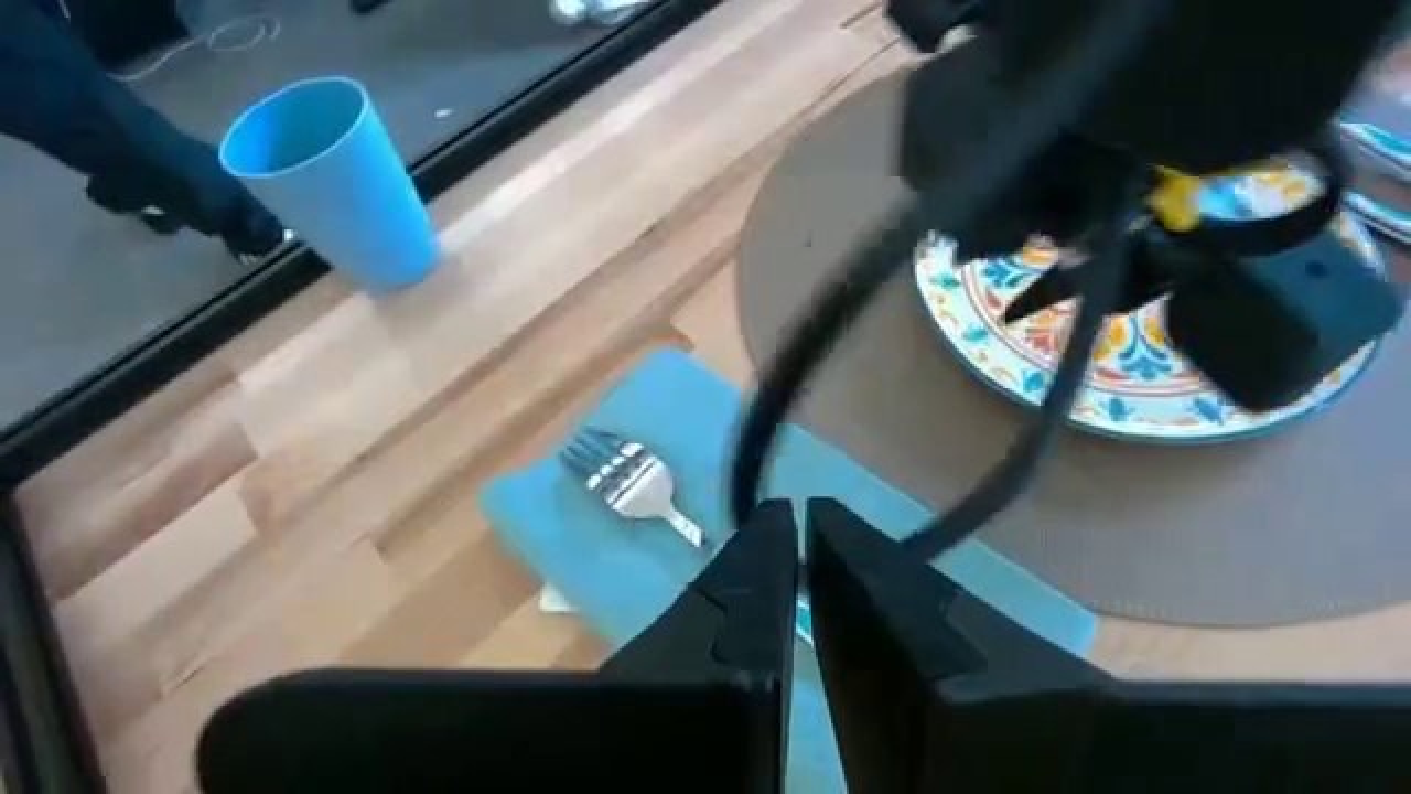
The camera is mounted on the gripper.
Which half of the photo would you search to find the smooth blue plastic cup, left or right?
A: right
B: left
B
If the smooth blue plastic cup were slid straight up to the top edge of the photo, would it still be in the right half?
A: yes
B: no
B
